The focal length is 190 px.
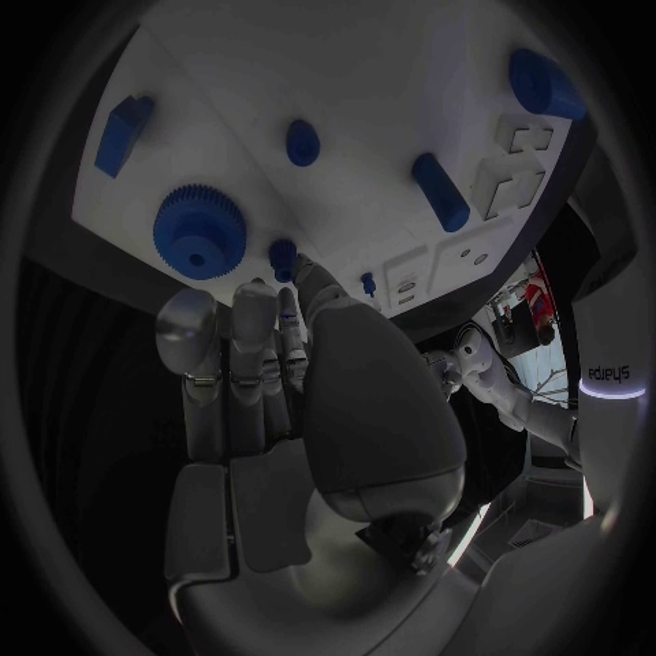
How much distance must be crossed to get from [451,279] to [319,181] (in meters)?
0.250

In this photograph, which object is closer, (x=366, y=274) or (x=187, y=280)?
(x=187, y=280)

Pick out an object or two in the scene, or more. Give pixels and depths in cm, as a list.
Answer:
- blue gear (197,233): 8.1 cm
- small blue peg (284,260): 12.4 cm

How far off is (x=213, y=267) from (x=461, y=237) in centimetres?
23.2

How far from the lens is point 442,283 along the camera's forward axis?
0.242m

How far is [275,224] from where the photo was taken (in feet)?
0.376

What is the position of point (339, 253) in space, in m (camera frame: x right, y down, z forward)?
(0.014, -0.051, 0.155)

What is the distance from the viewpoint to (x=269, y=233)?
119mm

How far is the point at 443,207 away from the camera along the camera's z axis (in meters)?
0.070

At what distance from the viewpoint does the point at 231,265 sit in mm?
120

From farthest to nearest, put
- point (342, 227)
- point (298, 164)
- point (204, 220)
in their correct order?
point (342, 227) → point (204, 220) → point (298, 164)

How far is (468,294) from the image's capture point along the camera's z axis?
335 mm

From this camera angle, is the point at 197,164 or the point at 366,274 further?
the point at 366,274

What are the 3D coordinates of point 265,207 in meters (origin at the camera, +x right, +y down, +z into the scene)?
(-0.036, -0.060, 0.101)

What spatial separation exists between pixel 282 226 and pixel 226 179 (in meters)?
0.046

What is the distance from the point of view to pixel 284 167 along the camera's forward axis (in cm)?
7.3

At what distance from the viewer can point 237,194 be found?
3.48 inches

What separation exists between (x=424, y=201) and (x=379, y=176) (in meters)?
0.042
